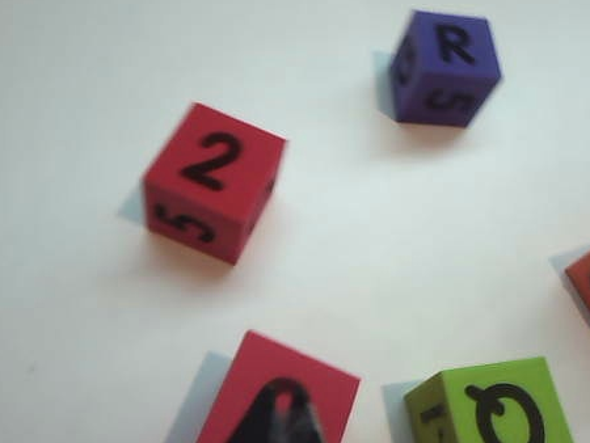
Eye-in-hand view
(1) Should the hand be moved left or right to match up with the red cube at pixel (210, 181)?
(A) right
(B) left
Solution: B
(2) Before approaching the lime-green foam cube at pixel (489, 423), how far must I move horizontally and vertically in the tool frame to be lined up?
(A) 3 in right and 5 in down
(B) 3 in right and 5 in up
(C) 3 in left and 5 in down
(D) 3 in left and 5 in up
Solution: A
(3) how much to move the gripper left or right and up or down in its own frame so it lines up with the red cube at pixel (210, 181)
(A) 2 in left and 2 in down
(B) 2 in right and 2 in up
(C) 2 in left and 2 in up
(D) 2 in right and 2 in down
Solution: A
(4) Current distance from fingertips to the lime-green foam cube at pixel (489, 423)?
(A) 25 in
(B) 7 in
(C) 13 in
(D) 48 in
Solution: B
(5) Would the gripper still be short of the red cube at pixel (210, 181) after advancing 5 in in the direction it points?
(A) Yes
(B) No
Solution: A
